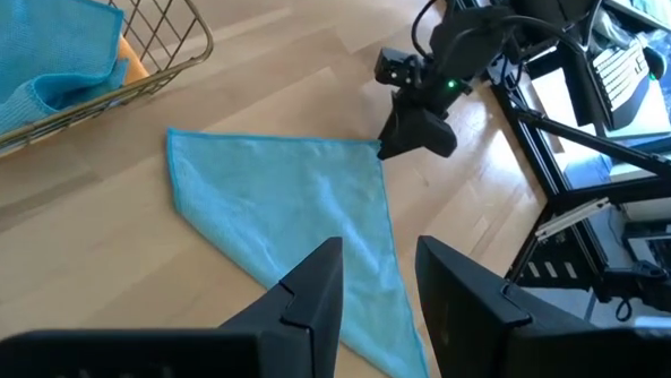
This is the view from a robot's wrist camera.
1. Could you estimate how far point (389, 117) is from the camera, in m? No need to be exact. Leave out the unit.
0.52
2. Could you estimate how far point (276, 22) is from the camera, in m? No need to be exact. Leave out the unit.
0.48
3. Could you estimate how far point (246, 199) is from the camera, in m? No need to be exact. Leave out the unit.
0.41
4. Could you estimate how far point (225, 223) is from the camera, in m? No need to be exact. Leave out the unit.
0.39
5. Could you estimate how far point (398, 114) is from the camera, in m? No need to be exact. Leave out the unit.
0.46
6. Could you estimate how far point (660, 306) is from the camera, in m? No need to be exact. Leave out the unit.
0.73
